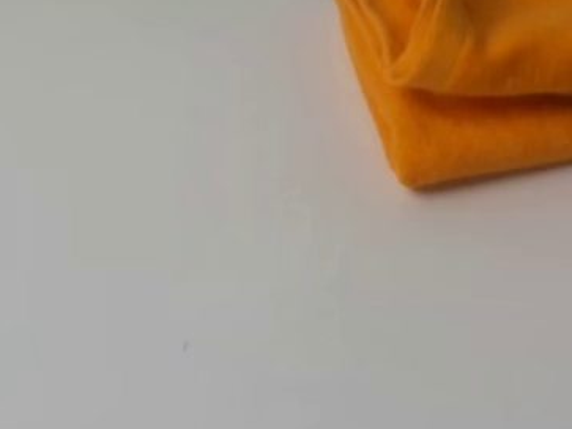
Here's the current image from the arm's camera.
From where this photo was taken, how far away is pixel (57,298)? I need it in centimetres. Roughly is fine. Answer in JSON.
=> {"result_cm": 46}
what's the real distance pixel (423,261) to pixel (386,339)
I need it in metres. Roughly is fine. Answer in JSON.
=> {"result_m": 0.05}
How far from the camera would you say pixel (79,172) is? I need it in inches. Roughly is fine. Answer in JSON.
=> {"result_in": 20}
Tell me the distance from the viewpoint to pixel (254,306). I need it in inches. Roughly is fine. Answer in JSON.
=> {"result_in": 18}
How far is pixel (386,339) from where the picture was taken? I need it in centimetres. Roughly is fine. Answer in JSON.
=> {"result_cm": 44}
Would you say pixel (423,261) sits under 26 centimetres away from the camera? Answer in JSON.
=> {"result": false}
